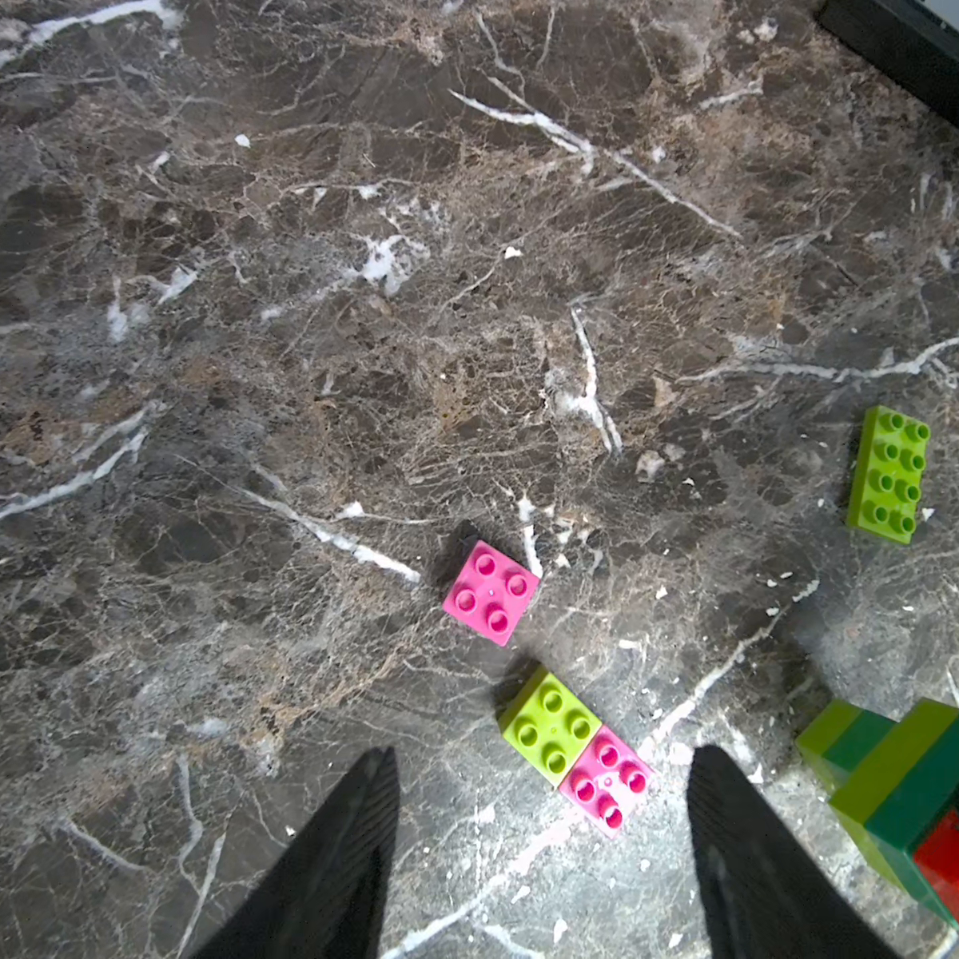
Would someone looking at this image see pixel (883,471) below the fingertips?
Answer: No
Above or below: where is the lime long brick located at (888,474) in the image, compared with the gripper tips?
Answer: Above
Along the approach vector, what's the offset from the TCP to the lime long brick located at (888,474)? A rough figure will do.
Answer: 0.19 metres
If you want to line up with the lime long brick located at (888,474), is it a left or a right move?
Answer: Right
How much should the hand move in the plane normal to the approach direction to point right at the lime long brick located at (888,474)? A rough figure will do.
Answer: Right by 0.18 metres, then down by 0.04 metres
